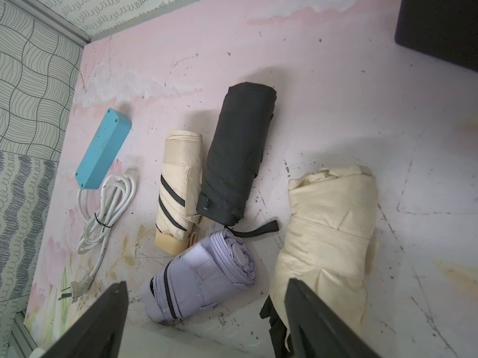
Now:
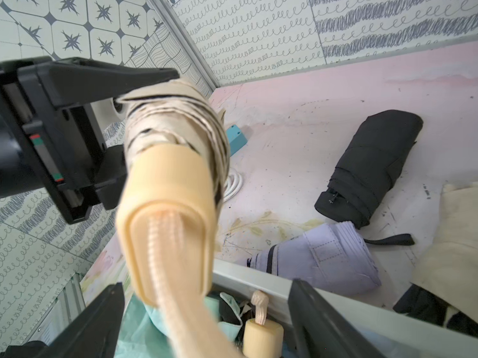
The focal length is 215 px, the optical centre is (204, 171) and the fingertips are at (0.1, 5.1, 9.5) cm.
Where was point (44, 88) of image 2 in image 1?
out of view
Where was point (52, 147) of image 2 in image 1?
out of view
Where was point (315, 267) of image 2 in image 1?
[201, 285]
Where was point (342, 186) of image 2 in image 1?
[212, 190]
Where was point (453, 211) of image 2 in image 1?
[294, 215]
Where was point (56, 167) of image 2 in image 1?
out of view
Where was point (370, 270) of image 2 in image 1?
[242, 278]
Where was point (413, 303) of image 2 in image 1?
[269, 312]
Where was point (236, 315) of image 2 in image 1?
out of view
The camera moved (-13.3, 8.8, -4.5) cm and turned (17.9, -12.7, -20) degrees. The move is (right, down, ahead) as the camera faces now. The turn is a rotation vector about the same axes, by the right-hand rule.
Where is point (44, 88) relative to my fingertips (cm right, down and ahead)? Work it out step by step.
In image 1: out of view, so can't triangulate
Depth ≈ 11.3 cm
Right of the camera ≈ -8.4 cm
Down from the camera ≈ -4.1 cm
Offset = (right, down, depth) - fingertips = (-8.4, -4.1, 11.3) - (0.1, 5.1, 9.5) = (-8.5, -9.2, 1.8) cm
Would closing now pinch that exact spot? no
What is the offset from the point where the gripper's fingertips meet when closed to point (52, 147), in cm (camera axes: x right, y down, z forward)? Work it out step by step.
In image 1: out of view, so can't triangulate
Depth ≈ 12.6 cm
Right of the camera = (x - centre x) × depth / focal length = (52 - 204) × 12.6 / 215 = -8.9 cm
Down from the camera = (y - centre y) × depth / focal length = (147 - 171) × 12.6 / 215 = -1.4 cm
Offset = (right, down, depth) - fingertips = (-8.9, -1.4, 12.6) - (0.1, 5.1, 9.5) = (-9.0, -6.5, 3.1) cm
Would closing now pinch that exact spot? no
